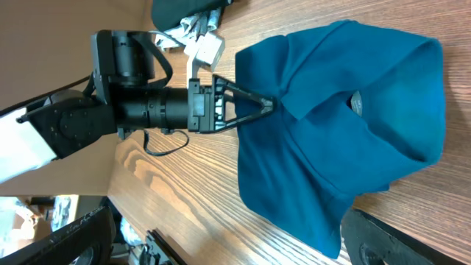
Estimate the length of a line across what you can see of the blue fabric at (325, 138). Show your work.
Physical span ~ 23.3 cm
Edges: (239, 141), (444, 136)
Span in pixels = sqrt((444 - 239)**2 + (141 - 136)**2) = 205 px
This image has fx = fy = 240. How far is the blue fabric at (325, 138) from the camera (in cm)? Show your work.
Depth = focal length * physical span / span in pixels = 240 * 23.3 / 205 = 27.3 cm
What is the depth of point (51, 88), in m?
0.724
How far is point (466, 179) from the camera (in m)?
0.203
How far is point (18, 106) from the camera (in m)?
0.261
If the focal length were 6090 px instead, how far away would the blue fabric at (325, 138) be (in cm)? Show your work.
Depth = focal length * physical span / span in pixels = 6090 * 23.3 / 205 = 692.2 cm
